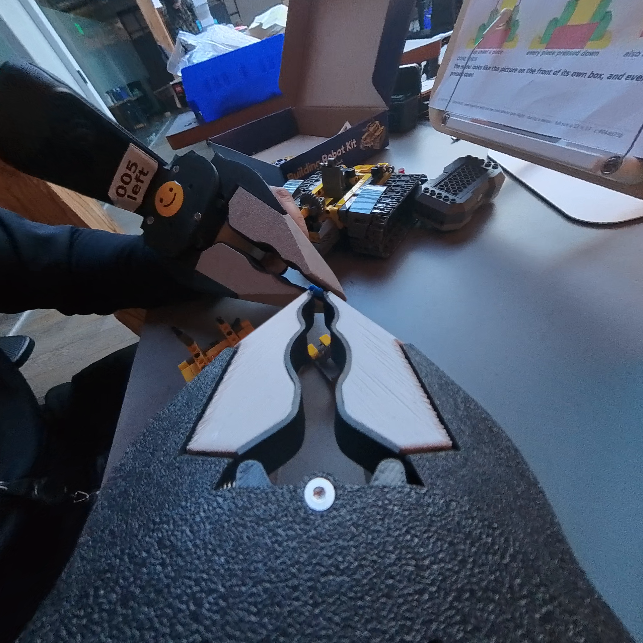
In this image, which is closer: the surface at (x=410, y=294) or the surface at (x=451, y=63)?
1) the surface at (x=410, y=294)
2) the surface at (x=451, y=63)
1
Camera distance of the surface at (x=91, y=485)?
1) 79.4 cm
2) 30.1 cm
3) 48.9 cm
4) 18.6 cm
2
I want to know how far the surface at (x=584, y=22) is from the camera.
1) 36.8 cm
2) 21.4 cm
3) 12.5 cm
2
Looking at this photo, is the surface at (x=276, y=483) farther from the camera than the surface at (x=167, y=12)?
1) Yes
2) No
2
